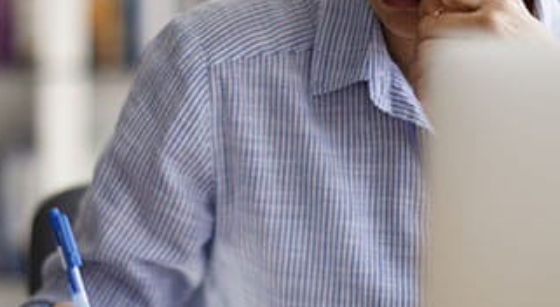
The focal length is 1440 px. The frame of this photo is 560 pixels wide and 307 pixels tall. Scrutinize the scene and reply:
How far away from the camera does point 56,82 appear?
3590 millimetres

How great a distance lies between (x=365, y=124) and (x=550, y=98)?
28.9 inches

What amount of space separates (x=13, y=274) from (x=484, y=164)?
3049mm

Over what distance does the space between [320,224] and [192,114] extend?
0.54 feet

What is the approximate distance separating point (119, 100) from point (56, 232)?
284 centimetres

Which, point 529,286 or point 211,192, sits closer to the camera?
point 529,286

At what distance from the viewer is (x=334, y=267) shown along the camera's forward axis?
4.60 ft

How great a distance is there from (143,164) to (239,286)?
17cm

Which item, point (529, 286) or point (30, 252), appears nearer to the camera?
point (529, 286)

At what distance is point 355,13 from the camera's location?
1.48 m

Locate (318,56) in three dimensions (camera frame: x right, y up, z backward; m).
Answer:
(0.04, 0.10, -1.45)

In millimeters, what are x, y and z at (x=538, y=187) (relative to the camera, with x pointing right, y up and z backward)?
(125, -16, -705)

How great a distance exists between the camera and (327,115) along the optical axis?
1.44 metres

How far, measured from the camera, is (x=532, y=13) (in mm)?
1517

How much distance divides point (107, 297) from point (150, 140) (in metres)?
0.16

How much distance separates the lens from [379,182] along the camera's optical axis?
4.68 feet

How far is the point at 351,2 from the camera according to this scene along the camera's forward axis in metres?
1.49

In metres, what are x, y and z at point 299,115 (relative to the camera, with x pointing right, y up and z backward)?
(0.02, 0.04, -1.44)

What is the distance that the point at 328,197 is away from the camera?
142 centimetres

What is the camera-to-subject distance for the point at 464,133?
709mm

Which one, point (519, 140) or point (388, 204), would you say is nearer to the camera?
point (519, 140)
